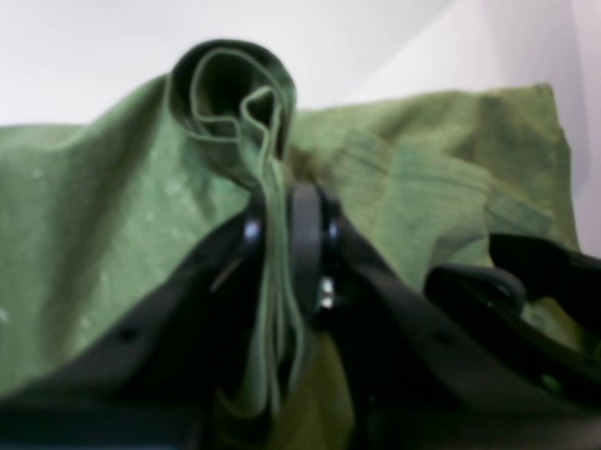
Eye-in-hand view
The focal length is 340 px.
Operator: What is the depth value of the spot at (554, 38)?
Robot: approx. 307mm
Operator: is the spot at (186, 325) further away than 100mm from cam
(yes/no)
Robot: no
Operator: What depth does the camera see the spot at (104, 381) at?
Robot: approx. 50mm
